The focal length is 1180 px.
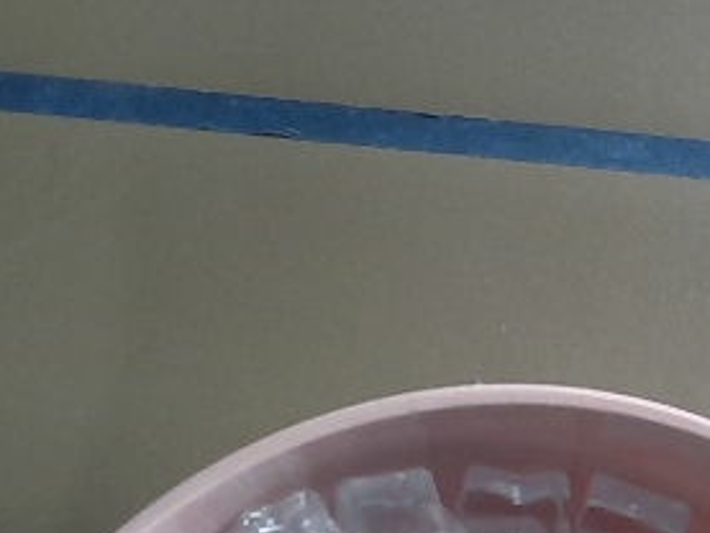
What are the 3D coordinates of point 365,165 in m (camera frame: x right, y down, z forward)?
(0.003, -0.026, 0.308)

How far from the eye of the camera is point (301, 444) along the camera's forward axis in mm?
205

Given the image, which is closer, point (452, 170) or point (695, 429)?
point (695, 429)

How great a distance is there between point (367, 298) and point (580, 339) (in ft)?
0.182

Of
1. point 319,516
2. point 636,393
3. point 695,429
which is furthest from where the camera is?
point 636,393

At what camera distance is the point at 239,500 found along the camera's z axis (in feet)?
0.743

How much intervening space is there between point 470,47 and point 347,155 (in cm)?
4.2

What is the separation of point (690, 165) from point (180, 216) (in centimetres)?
13.2

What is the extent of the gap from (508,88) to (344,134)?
1.73 inches

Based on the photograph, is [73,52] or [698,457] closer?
[698,457]

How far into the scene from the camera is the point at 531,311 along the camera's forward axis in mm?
301

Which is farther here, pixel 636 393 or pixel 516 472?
pixel 636 393

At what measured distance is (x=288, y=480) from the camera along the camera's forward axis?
22.8cm

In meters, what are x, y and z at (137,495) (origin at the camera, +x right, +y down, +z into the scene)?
(-0.054, 0.058, 0.302)

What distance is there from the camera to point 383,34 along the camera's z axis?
1.021 feet

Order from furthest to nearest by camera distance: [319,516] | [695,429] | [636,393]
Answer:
1. [636,393]
2. [319,516]
3. [695,429]

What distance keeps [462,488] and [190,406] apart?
0.087 m

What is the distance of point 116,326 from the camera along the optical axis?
0.307 m

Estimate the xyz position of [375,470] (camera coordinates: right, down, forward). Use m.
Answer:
(0.004, 0.041, 0.236)

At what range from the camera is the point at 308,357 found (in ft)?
0.995

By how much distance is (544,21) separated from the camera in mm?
309

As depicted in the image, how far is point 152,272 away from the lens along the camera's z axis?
0.308m

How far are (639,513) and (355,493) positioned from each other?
6.2 cm
